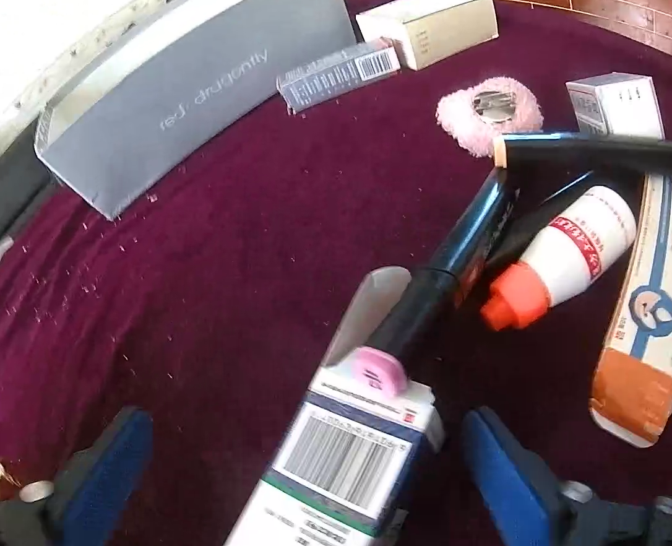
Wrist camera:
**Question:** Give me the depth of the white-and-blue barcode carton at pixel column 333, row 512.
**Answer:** 0.079 m

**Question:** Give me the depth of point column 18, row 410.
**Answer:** 0.195 m

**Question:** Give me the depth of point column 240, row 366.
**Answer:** 0.156 m

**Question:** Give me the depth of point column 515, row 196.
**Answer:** 0.140 m

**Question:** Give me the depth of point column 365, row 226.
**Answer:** 0.181 m

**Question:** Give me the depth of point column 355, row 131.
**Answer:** 0.235 m

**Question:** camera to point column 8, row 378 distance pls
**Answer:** 0.225 m

